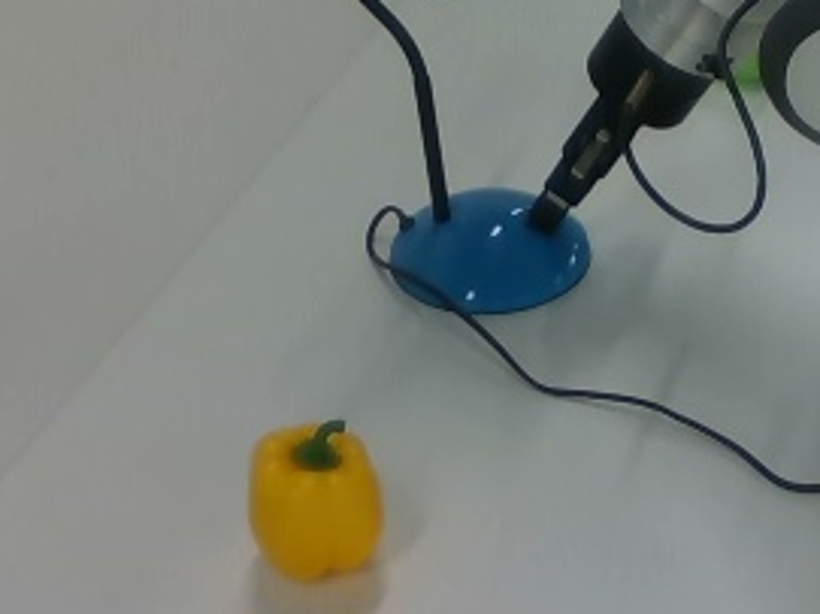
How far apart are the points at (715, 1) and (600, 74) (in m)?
0.102
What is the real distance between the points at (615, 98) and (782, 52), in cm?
16.9
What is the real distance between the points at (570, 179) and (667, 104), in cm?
7.8
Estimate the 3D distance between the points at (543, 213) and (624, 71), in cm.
14.6
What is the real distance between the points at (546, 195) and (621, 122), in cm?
10.8
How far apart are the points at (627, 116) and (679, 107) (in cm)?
3.2
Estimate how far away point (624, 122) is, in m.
1.153
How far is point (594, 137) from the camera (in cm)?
116.5
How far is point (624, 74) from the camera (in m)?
1.135
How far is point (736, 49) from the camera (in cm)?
110.9
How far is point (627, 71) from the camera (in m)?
1.133
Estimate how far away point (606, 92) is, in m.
1.148
